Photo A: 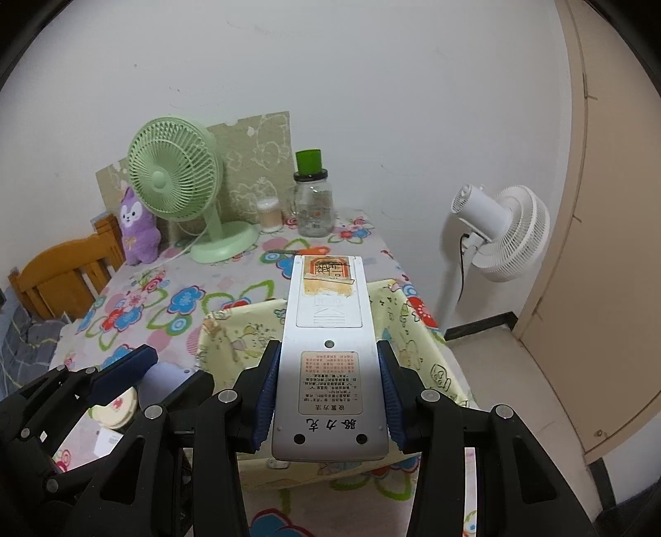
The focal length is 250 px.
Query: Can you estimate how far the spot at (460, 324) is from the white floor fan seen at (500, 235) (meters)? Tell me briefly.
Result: Roughly 0.682 metres in a straight line.
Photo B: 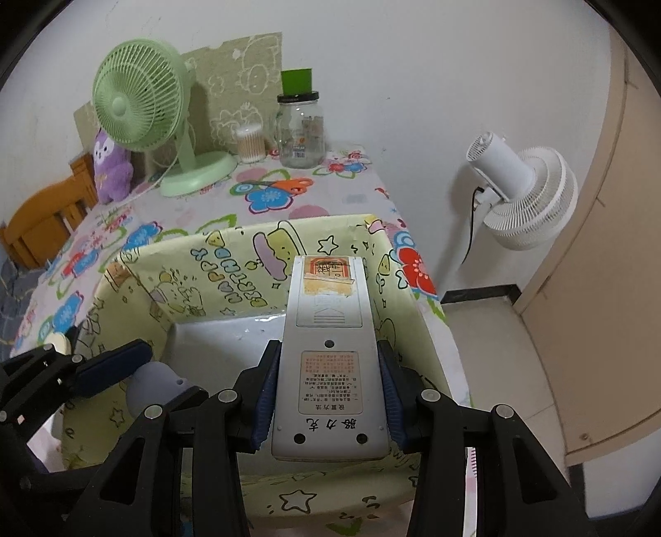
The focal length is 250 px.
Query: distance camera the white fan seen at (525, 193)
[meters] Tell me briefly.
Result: Somewhere near 0.409 metres.
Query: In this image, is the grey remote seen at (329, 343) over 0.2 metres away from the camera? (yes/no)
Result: no
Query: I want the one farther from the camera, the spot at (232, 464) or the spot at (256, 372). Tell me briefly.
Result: The spot at (256, 372).
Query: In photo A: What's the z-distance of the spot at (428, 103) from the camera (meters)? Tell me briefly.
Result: Roughly 0.511 metres.
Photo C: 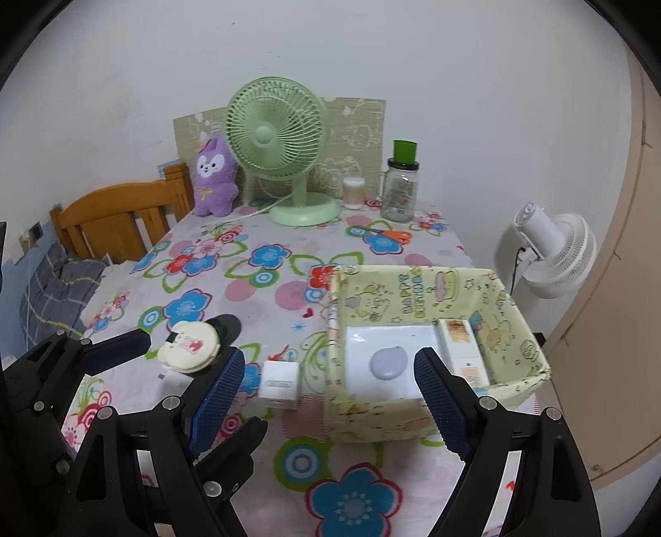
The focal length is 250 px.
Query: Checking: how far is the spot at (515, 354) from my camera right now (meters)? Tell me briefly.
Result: Maybe 0.196 metres.
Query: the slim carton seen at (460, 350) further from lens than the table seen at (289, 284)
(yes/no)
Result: no
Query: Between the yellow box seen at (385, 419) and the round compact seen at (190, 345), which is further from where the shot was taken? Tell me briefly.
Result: The round compact, it's more distant.
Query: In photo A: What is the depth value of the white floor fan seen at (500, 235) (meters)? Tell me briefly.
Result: That's 0.544 metres.
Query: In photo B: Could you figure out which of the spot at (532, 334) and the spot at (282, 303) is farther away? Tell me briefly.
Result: The spot at (532, 334) is more distant.
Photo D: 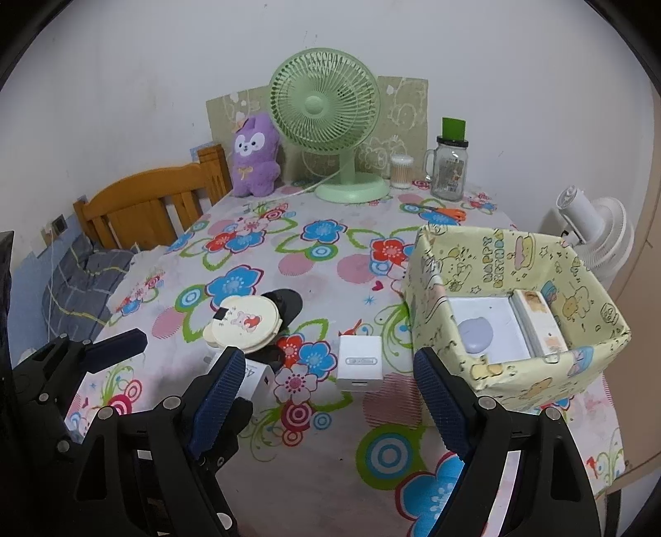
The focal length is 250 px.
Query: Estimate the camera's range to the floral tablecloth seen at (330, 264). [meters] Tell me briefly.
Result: The floral tablecloth seen at (330, 264) sits about 0.355 metres away.
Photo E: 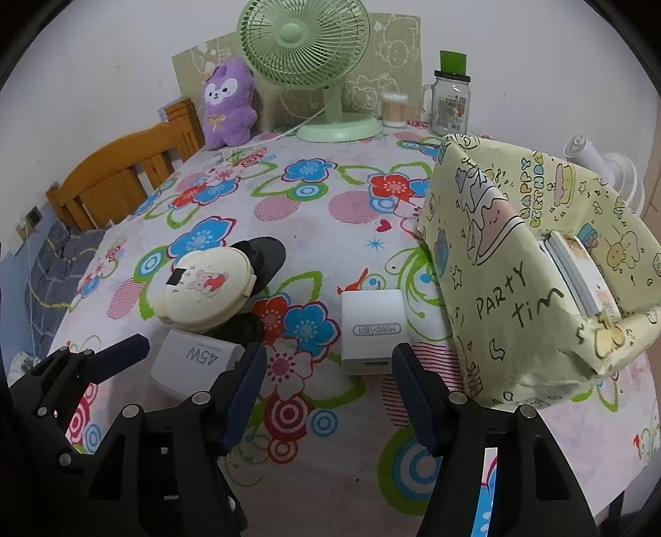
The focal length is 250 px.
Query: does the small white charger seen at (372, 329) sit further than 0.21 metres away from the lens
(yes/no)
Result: no
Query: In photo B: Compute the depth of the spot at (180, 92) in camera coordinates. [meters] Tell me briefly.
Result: Maybe 0.242 metres.
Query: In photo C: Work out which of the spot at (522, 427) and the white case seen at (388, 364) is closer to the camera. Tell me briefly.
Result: The spot at (522, 427) is in front.
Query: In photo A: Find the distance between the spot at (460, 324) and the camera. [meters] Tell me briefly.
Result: It's about 1.111 metres away.
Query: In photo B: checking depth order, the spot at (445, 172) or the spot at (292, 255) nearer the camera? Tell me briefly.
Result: The spot at (292, 255), by the look of it.
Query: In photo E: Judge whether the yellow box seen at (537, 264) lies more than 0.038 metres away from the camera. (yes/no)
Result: yes
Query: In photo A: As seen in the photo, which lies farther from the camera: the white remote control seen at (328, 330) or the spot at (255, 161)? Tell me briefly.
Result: The spot at (255, 161) sits farther back.
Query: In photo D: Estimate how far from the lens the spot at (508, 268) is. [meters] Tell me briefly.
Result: Approximately 0.234 metres.
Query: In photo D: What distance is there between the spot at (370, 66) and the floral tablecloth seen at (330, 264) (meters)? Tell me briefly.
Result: I get 0.514 metres.
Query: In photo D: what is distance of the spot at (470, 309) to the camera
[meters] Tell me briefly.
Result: The camera is 0.254 metres from the spot at (470, 309).
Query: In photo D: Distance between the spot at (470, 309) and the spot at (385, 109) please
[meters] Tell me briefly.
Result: Around 0.527 metres.
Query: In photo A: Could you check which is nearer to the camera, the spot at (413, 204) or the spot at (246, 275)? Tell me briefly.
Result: The spot at (246, 275), by the look of it.
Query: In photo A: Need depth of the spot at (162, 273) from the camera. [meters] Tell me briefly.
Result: Around 0.499 metres.
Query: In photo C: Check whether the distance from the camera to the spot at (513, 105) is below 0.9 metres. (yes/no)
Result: yes
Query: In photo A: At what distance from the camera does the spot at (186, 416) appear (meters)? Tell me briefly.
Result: Approximately 0.068 metres.
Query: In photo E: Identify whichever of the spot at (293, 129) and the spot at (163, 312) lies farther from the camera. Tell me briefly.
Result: The spot at (293, 129) is further away.
